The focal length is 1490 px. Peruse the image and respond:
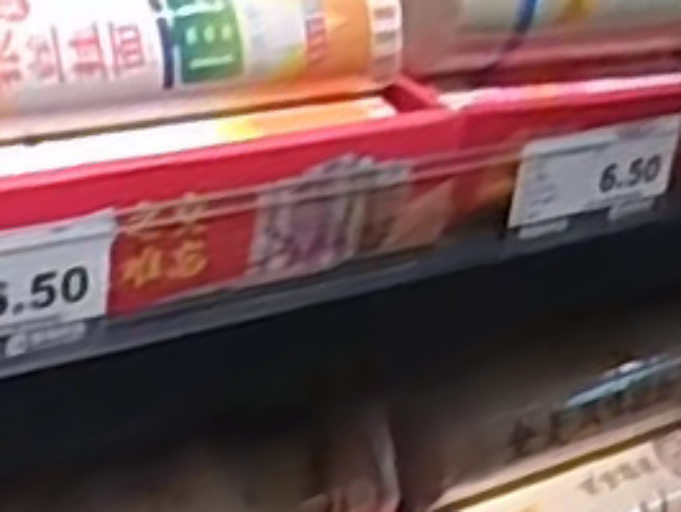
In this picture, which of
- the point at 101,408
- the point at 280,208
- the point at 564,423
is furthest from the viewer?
the point at 564,423

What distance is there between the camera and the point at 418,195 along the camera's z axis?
51.7 centimetres

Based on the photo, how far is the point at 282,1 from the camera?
491mm

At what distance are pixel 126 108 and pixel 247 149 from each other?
0.039 m

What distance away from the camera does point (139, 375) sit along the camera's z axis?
568 mm

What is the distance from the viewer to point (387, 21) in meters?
0.518

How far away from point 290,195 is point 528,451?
239 mm

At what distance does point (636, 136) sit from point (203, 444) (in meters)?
0.206

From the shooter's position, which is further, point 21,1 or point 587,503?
point 587,503

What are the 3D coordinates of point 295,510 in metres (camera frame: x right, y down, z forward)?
(-0.018, 0.105, 0.607)

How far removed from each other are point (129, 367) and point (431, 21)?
6.76 inches

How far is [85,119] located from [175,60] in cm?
3.5

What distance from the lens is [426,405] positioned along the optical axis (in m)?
0.663

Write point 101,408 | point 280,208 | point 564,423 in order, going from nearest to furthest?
point 280,208 → point 101,408 → point 564,423

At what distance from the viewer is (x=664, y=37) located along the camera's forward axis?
0.606m

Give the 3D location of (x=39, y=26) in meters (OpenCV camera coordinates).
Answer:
(-0.088, -0.067, 0.436)

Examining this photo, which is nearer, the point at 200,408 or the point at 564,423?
the point at 200,408

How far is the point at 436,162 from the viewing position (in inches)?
20.28

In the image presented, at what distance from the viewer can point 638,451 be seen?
72.7 cm

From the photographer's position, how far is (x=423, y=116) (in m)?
0.513

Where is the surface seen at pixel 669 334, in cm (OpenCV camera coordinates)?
(15.9, 3.8, 72.7)

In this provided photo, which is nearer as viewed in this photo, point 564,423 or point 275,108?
point 275,108

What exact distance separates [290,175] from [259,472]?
165 millimetres
